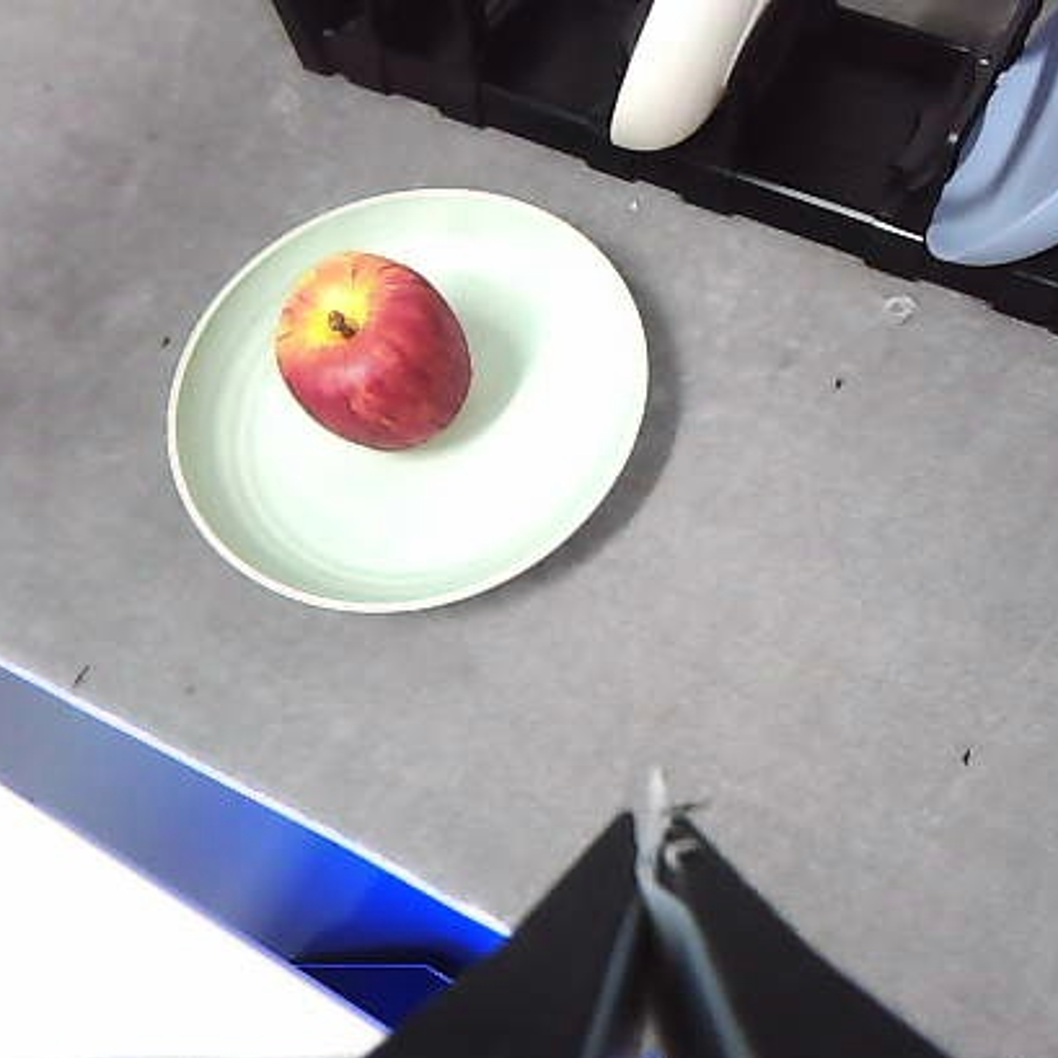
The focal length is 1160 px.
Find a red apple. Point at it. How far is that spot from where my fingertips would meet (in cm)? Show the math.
Where the fingertips would meet: at (653, 842), depth ≈ 13.4 cm
Red apple: at (373, 347), depth ≈ 43.4 cm
Ahead = object depth - fingertip depth = 43.4 - 13.4 = 30.0 cm
Right of the fingertips ≈ -10.4 cm
Down from the fingertips ≈ -12.6 cm
Straight-line distance = √(ahead² + right² + down²) = √(30.0² + (-10.4)² + (-12.6)²) = 34.2 cm
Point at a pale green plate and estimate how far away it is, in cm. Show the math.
Location: (503, 441)
Opposite edges: (187, 512), (628, 291)
Size in pixels = √((628 - 187)² + (512 - 291)²) = 493 px
Actual size ≈ 20.3 cm
Distance from the camera = focal length · actual size / size in pixels = 1160 · 20.3 / 493 = 47.8 cm
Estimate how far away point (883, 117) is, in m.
0.526
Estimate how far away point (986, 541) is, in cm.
45.6
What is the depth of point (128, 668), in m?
0.470
